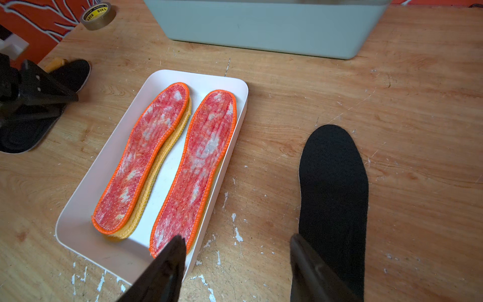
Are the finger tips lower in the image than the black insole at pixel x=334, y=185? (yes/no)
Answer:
Yes.
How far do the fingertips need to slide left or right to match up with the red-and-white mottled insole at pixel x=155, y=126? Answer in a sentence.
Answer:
Seen from the wrist camera, the red-and-white mottled insole at pixel x=155, y=126 is offset from the fingertips by 14 cm to the left.
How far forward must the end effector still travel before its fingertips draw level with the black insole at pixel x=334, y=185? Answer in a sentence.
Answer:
To be level with the black insole at pixel x=334, y=185, the gripper must still advance 11 cm.
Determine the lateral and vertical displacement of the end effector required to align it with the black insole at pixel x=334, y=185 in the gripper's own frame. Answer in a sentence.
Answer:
The sideways and vertical offset from the gripper's axis to the black insole at pixel x=334, y=185 is 12 cm to the right and 5 cm down.
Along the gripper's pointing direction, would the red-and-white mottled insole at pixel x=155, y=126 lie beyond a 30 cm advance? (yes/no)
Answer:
No.
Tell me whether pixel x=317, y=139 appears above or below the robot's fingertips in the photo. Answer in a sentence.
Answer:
In the photo, pixel x=317, y=139 is above the robot's fingertips.
